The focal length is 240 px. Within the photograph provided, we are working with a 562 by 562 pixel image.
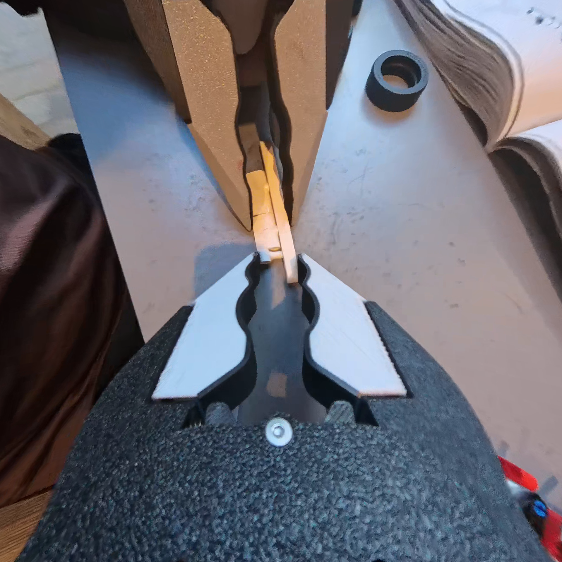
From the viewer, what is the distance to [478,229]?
16.8 cm

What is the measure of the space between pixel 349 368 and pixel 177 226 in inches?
5.50

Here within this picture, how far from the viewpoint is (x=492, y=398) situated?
0.476ft

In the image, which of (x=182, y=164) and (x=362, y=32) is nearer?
(x=182, y=164)

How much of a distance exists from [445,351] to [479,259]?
69 mm

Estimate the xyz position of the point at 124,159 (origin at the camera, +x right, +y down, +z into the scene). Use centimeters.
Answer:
(-11.0, -8.6, 16.6)

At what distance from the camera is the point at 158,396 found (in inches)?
2.46

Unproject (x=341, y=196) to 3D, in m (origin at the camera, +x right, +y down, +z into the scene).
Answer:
(0.043, -0.060, 0.168)

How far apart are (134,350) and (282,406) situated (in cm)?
17.8

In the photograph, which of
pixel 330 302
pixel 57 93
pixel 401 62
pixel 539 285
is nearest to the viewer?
pixel 330 302

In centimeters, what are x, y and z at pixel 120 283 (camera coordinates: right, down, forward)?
(-16.4, 0.3, 24.0)

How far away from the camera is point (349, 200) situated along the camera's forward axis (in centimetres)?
16.8

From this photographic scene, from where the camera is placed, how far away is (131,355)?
0.24m

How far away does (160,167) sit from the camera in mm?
166

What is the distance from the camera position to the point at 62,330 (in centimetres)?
18.9

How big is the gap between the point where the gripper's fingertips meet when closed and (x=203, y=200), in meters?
0.07

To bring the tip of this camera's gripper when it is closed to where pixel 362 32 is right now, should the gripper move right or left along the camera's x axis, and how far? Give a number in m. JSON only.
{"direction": "right", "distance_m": 0.069}

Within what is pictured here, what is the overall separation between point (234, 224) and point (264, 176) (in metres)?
0.04

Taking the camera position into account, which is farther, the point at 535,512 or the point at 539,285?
the point at 539,285

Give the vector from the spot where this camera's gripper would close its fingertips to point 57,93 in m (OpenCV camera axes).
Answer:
(-0.925, -0.761, 0.823)

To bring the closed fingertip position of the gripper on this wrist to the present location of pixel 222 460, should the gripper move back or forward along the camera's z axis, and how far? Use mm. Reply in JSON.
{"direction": "back", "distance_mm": 106}

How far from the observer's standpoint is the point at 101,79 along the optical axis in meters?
0.18

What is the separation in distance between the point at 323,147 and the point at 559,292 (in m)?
0.19

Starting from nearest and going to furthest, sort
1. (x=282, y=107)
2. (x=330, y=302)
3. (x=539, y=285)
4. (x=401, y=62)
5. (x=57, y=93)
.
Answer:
(x=330, y=302) < (x=282, y=107) < (x=539, y=285) < (x=401, y=62) < (x=57, y=93)

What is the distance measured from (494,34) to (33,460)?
471 millimetres

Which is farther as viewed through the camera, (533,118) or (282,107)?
(533,118)

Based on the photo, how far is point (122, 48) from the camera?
0.606ft
